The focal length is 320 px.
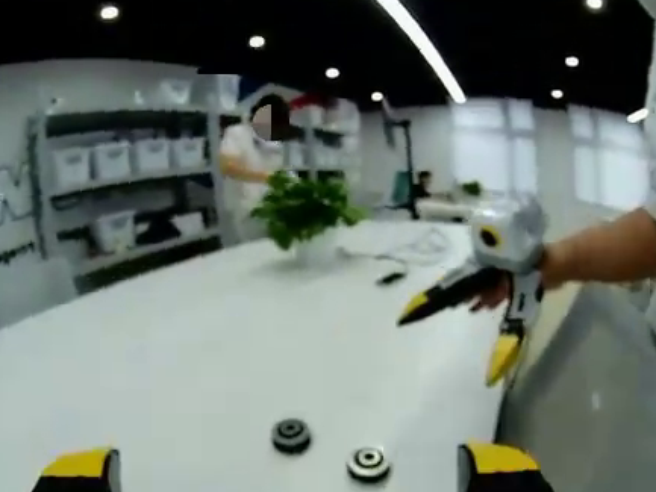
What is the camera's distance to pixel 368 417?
35.1 cm

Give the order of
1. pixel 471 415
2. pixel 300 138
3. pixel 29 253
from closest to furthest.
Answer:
pixel 471 415 → pixel 29 253 → pixel 300 138

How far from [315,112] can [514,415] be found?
4.031 m

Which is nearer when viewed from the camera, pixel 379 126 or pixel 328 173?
pixel 328 173

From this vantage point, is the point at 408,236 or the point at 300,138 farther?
the point at 300,138

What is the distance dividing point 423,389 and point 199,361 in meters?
0.371

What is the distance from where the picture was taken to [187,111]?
7.605 ft

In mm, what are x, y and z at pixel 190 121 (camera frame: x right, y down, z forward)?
(-1197, -1184, 2605)

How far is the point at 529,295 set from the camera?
300 millimetres

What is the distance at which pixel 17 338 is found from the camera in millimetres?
577

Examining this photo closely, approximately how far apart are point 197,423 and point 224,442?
57mm

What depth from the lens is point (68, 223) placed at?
6.813ft

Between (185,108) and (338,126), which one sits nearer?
(185,108)

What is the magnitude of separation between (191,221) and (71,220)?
3.664 feet

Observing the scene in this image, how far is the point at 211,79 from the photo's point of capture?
8.423 ft

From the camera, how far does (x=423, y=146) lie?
16.767 ft

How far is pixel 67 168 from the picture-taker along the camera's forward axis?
1602 mm

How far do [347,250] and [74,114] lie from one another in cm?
203.7

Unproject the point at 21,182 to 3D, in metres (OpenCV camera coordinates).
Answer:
(-2.391, -0.672, 1.686)

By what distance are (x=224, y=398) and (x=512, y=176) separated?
16.999 feet

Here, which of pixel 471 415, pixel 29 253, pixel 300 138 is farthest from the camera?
pixel 300 138

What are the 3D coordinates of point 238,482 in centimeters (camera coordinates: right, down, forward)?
(-8.5, 23.5, 25.0)

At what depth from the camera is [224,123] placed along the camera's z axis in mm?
2860
